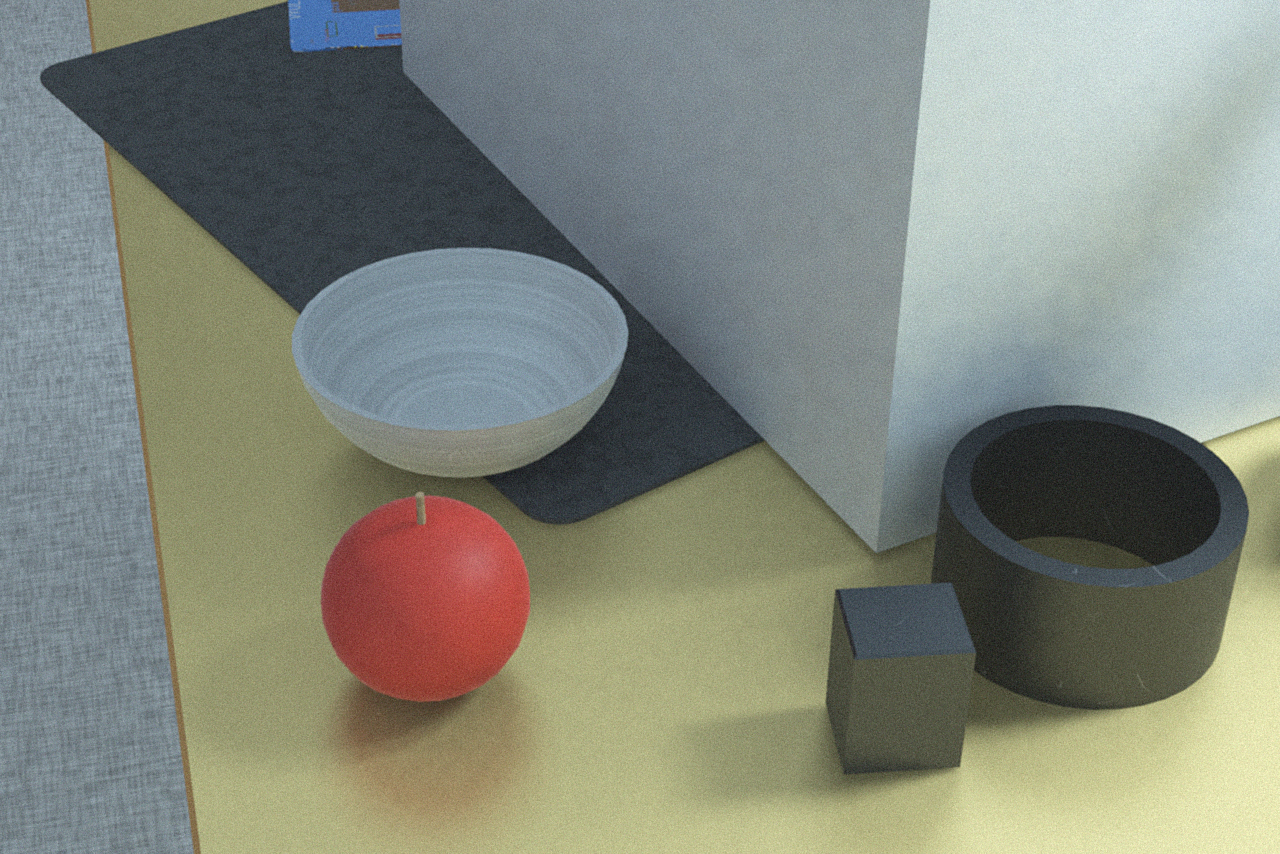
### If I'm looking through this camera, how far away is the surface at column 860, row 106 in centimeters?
Looks like 63.1 centimetres.

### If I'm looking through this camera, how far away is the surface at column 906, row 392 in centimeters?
Its depth is about 66.2 centimetres.

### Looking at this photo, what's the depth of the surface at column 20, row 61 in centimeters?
Approximately 277.2 centimetres.

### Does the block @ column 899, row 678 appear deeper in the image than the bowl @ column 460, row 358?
no

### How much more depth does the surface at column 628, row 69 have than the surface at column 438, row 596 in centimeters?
By about 16.3 centimetres.

